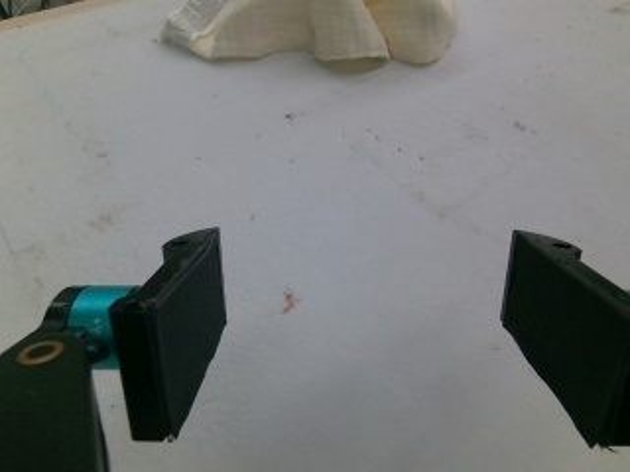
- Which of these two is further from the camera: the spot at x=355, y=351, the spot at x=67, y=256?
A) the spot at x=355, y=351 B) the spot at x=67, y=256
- B
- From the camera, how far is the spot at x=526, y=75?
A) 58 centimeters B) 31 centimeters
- B
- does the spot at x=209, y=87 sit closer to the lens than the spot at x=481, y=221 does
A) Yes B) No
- B
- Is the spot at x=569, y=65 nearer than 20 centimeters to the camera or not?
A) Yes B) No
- B
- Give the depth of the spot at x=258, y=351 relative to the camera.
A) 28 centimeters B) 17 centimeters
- B
